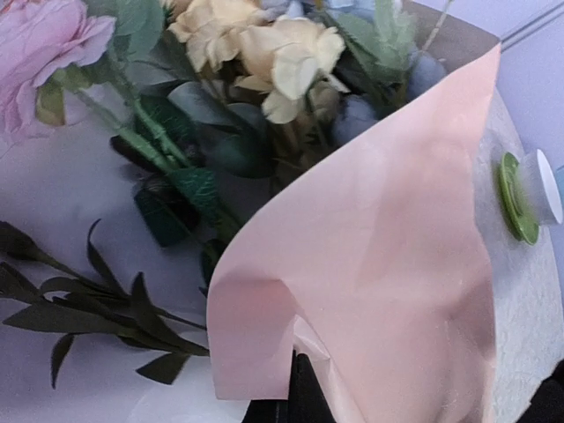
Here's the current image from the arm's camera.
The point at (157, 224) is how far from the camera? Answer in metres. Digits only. 0.138
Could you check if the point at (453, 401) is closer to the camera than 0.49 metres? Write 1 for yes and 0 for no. 1
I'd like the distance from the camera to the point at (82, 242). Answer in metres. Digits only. 0.125
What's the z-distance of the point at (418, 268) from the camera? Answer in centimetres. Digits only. 20.0
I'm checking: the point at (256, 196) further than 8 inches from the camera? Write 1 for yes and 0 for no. 0
